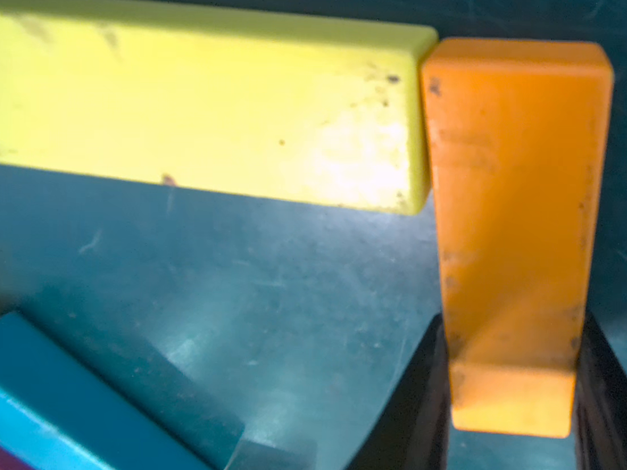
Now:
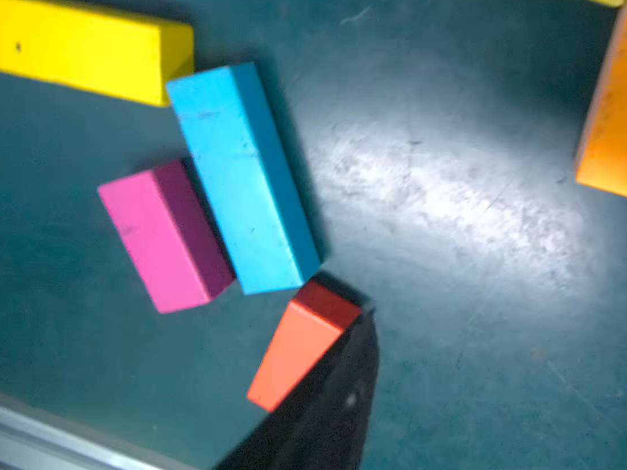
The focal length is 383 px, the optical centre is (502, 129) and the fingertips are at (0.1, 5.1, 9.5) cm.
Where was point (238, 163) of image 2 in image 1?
[41, 442]
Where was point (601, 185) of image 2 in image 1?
[493, 426]
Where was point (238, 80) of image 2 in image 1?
out of view
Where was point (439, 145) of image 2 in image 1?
[267, 384]
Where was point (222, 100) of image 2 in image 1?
out of view
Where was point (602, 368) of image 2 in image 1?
out of view
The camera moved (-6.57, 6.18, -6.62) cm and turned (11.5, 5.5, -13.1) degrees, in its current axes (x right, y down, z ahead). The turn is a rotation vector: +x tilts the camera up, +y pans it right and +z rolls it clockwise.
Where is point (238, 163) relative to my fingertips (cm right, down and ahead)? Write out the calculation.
Same point in image 1: (41, 442)
Lens distortion: small
With the camera's turn undone = (41, 442) rotated by (-11.5, -5.5, 13.1) degrees = (-276, 493)
Disparity in x = -276 − 238 = -514 px
Pixels from centre = -276 − 502 = -778 px
Depth = (focal length × move right − pixels from centre × move ahead) / disparity = (383 × (-6.57) − (-778) × (-6.62)) / (-514) = (-2516.31 − 5150.36) / (-514) = -7666.67 / (-514) = 14.9 cm
Right of the camera = (x − centre x) × depth / focal length = (238 − 502) × 14.9 / 383 = -10.3 cm
Down from the camera = (y − centre y) × depth / focal length = (163 − 129) × 14.9 / 383 = 1.3 cm
Offset = (right, down, depth) − fingertips = (-10.3, 1.3, 14.9) − (0.1, 5.1, 9.5) = (-10.4, -3.8, 5.4) cm
Between the fingers? no
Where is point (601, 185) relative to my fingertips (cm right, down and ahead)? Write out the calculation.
Same point in image 1: (493, 426)
Lens distortion: small
With the camera's turn undone = (493, 426) rotated by (-11.5, -5.5, 13.1) degrees = (357, 563)
Disparity in y = 563 − 185 = 378 px
Pixels from centre = 563 − 129 = 434 px
Depth = (focal length × move down − pixels from centre × move ahead) / disparity = (383 × 6.18 − 434 × (-6.62)) / 378 = (2366.94 − (-2873.08)) / 378 = 5240.02 / 378 = 13.9 cm
Right of the camera = (x − centre x) × depth / focal length = (601 − 502) × 13.9 / 383 = 3.6 cm
Down from the camera = (y − centre y) × depth / focal length = (185 − 129) × 13.9 / 383 = 2.0 cm
Offset = (right, down, depth) − fingertips = (3.6, 2.0, 13.9) − (0.1, 5.1, 9.5) = (3.5, -3.1, 4.4) cm
Between the fingers? no
